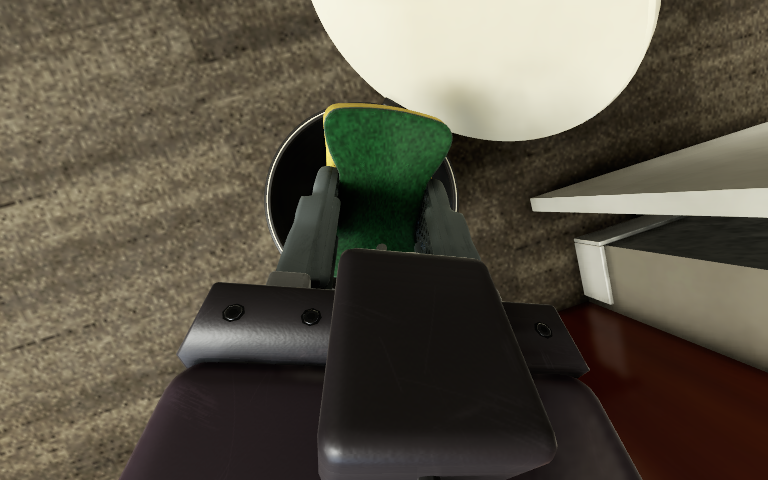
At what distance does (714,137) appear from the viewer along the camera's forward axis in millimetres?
790

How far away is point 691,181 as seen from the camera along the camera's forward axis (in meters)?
0.431

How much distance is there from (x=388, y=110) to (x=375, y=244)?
0.071 m

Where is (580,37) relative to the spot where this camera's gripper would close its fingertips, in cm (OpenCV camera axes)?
(11.7, -9.3, 0.7)

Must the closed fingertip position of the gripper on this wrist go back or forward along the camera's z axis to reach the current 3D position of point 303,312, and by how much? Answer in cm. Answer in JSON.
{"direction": "back", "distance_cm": 8.8}

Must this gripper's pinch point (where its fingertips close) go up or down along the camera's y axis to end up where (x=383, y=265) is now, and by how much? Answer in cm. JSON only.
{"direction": "down", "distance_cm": 3.0}

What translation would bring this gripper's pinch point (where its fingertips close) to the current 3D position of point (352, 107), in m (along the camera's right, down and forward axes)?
(-0.011, -0.034, -0.031)

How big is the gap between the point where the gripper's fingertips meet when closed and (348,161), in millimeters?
30

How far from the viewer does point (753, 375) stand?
0.459 m

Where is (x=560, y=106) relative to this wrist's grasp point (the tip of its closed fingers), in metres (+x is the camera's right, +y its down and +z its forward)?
(0.142, -0.080, 0.065)

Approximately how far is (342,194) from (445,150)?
54 millimetres

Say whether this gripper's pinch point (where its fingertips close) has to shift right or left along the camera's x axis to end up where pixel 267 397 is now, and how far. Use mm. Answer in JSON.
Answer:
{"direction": "left", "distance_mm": 19}

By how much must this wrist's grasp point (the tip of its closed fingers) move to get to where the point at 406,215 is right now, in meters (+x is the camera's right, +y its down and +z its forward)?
(0.015, 0.012, -0.007)

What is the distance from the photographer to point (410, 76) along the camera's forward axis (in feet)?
0.894

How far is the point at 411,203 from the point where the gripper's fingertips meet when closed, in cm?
2.1

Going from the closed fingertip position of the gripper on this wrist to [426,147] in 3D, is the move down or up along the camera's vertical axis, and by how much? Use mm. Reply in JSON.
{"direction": "up", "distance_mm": 18}

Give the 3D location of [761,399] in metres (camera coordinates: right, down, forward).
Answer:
(0.566, 0.239, 0.421)

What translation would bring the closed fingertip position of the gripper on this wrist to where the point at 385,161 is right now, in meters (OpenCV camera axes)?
(0.003, -0.013, -0.020)

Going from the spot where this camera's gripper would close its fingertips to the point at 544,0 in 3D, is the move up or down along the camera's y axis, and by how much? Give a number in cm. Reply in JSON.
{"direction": "up", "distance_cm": 10.6}

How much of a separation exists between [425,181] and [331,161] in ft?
0.175
